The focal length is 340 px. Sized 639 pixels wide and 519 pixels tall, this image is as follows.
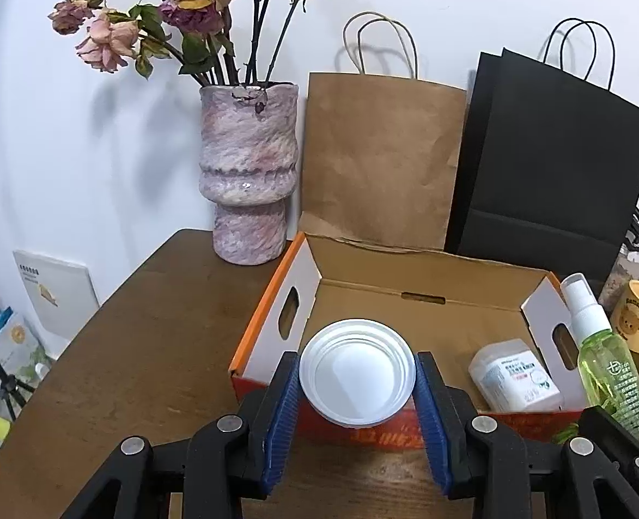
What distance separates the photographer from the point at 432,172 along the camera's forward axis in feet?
1.28

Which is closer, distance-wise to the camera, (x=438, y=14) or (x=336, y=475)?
(x=336, y=475)

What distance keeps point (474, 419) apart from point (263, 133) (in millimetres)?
356

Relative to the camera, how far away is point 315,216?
0.46 m

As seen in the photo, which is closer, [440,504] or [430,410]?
[430,410]

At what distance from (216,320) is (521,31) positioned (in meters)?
0.54

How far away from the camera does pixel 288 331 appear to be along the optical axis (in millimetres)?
307

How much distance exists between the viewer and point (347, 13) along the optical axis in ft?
1.19

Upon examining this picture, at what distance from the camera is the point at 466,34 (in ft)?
1.12

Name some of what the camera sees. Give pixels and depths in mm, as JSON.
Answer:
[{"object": "wooden table", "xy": [114, 320], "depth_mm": 339}, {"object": "orange-and-white cardboard box", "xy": [299, 276], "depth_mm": 359}, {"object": "brown paper bag", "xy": [381, 157], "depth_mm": 397}, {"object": "white packet", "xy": [514, 377], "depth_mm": 242}, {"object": "white round container", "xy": [359, 372], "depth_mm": 109}]

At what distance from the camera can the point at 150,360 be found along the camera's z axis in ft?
0.97

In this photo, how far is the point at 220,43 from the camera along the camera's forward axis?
0.31m

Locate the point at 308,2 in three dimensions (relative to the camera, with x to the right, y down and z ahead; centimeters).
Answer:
(-2.7, -35.2, 36.3)

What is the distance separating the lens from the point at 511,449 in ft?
0.18

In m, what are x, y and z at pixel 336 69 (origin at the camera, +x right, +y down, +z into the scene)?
(0.018, -0.260, 0.409)

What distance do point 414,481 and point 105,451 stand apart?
0.825 ft

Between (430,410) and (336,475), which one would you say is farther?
(336,475)

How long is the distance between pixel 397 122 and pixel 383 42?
12.6 centimetres
